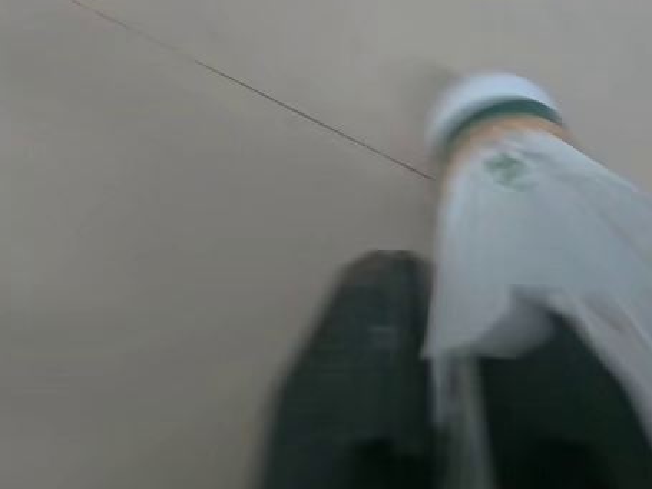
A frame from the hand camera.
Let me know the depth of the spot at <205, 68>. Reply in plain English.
The range from the camera to the spot at <205, 68> is 0.122 m.

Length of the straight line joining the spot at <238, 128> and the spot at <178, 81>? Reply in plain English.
The real-world distance between the spot at <238, 128> and the spot at <178, 81> is approximately 0.017 m.

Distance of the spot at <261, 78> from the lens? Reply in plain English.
The camera sees the spot at <261, 78> at a depth of 0.123 m.

